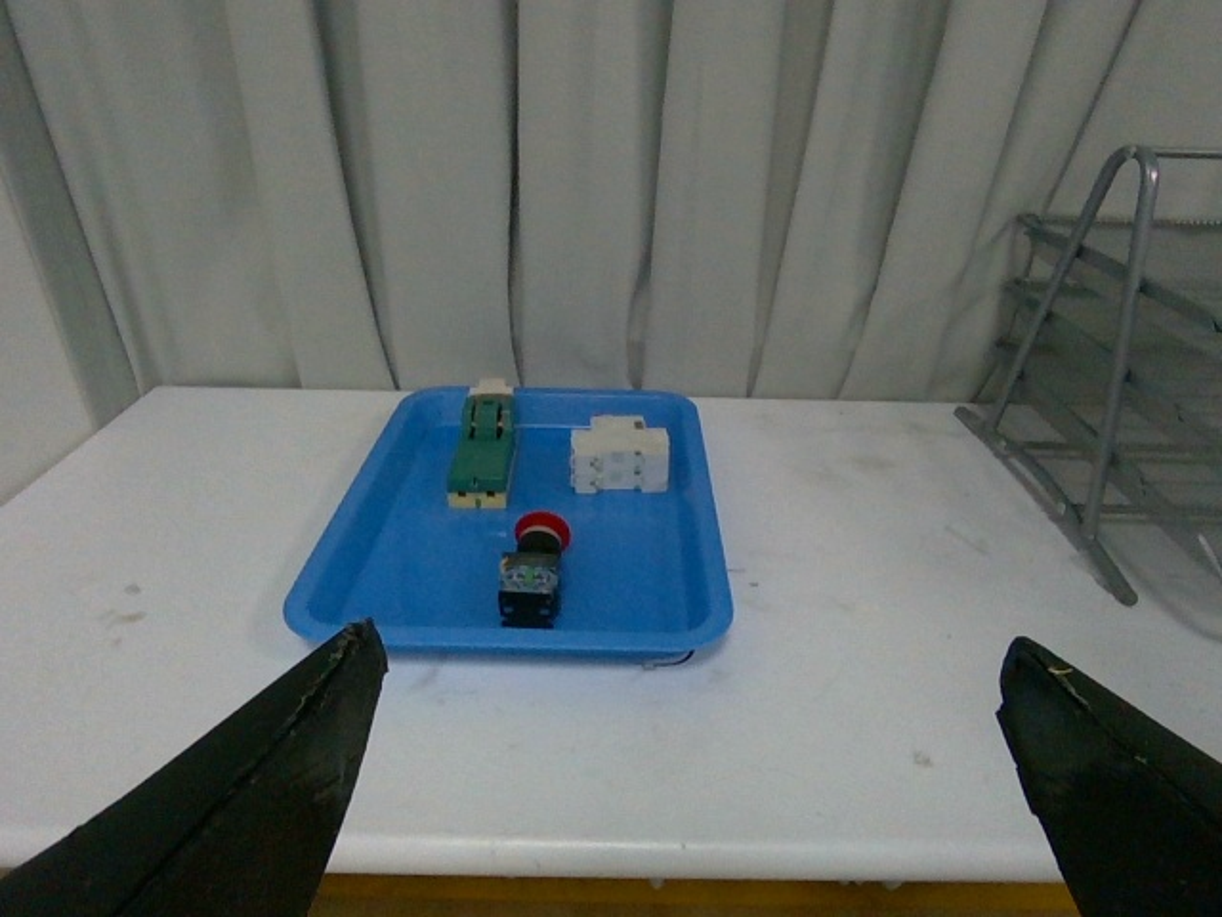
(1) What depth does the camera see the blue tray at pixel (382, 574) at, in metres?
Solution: I'd say 0.523 metres.
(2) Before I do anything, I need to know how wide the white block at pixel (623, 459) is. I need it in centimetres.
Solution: Around 7.6 centimetres across.
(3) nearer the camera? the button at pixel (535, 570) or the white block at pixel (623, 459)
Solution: The button is in front.
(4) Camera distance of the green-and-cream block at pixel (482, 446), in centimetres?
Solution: Its depth is about 62.4 centimetres.
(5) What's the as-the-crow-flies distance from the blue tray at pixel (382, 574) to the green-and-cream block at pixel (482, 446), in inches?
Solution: About 5.7 inches apart.
